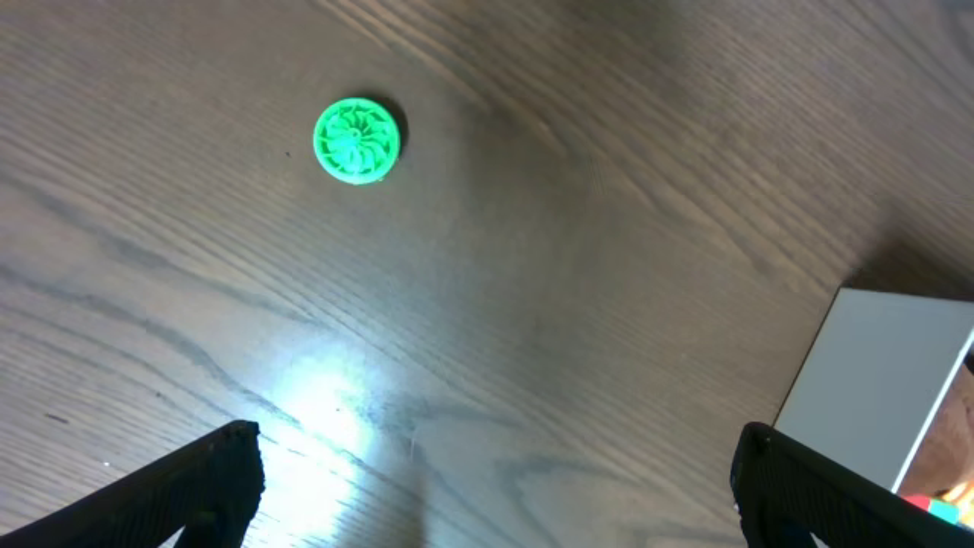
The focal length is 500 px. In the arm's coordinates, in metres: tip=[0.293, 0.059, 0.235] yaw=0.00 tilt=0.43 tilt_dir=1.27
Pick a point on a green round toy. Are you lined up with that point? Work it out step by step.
Green round toy: pixel (358, 140)
Going straight down, the gripper lands at: (439, 308)
Error right in the picture ~ -0.051 m
Error up in the picture ~ 0.106 m
Picture right, in the arm's axes = (cos(yaw), sin(yaw)) = (cos(0.00), sin(0.00)) = (1.000, 0.000)
Picture up, in the arm's axes = (-sin(yaw), cos(yaw)) = (0.000, 1.000)
Move = error right * picture right + error up * picture up = -0.051 * (1.000, 0.000) + 0.106 * (0.000, 1.000) = (-0.051, 0.106) m
New position = tip + move = (0.293, 0.059) + (-0.051, 0.106) = (0.242, 0.165) m
Length of the move = sqrt((-0.051)**2 + 0.106**2) = 0.118 m
Lined up (within 0.02 m)? 0.118 >= 0.02, so no
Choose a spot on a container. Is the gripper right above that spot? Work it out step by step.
Container: pixel (881, 387)
Going straight down, the gripper lands at: (439, 308)
Error right in the picture ~ 0.272 m
Error up in the picture ~ -0.043 m
Picture right, in the arm's axes = (cos(yaw), sin(yaw)) = (cos(0.00), sin(0.00)) = (1.000, 0.000)
Picture up, in the arm's axes = (-sin(yaw), cos(yaw)) = (0.000, 1.000)
Move = error right * picture right + error up * picture up = 0.272 * (1.000, 0.000) + (-0.043) * (0.000, 1.000) = (0.272, -0.043) m
New position = tip + move = (0.293, 0.059) + (0.272, -0.043) = (0.565, 0.016) m
Length of the move = sqrt(0.272**2 + (-0.043)**2) = 0.275 m
Lined up (within 0.02 m)? 0.275 >= 0.02, so no
